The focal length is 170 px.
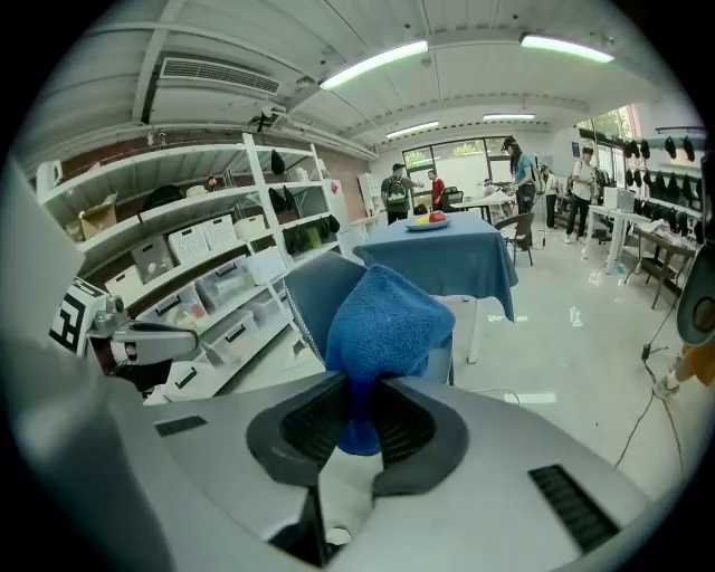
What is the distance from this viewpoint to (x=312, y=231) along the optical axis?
76.05 inches

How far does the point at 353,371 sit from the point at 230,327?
1351 millimetres

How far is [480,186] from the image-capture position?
3612 millimetres

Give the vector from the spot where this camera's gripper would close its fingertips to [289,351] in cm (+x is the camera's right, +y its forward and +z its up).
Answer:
(-59.8, 123.0, -50.8)

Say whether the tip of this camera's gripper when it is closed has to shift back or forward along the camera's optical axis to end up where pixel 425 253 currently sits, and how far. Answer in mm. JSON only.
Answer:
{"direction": "forward", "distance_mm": 537}

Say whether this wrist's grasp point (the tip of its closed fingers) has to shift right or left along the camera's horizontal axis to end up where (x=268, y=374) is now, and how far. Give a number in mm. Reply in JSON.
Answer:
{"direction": "left", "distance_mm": 708}

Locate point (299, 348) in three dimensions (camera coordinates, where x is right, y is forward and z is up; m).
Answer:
(-0.491, 1.284, -0.503)

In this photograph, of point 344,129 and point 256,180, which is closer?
point 256,180

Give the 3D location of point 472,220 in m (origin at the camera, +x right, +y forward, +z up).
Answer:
(0.543, 0.703, 0.319)

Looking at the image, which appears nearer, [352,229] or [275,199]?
[275,199]

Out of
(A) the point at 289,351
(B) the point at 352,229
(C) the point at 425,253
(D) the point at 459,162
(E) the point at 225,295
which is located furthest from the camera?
(D) the point at 459,162

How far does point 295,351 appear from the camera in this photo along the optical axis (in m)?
1.262

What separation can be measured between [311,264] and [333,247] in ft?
5.523

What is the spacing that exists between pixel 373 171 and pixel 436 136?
2096mm

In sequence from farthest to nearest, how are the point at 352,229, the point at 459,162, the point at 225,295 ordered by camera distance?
the point at 459,162
the point at 352,229
the point at 225,295

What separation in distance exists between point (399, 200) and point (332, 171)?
5.117 feet

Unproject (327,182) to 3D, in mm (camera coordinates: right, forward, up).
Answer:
(-443, 2077, 1420)

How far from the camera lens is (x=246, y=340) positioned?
1.161 metres

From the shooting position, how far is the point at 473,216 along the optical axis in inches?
31.65

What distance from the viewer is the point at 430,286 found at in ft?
2.388

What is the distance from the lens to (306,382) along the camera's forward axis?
0.264ft

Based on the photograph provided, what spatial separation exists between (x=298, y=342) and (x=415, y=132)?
5.573m

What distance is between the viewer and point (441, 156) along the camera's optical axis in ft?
12.344

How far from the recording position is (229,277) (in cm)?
107.6

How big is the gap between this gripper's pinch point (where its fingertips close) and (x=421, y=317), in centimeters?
5.8

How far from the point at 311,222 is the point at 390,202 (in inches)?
67.97

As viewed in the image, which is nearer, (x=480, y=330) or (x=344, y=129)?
(x=480, y=330)
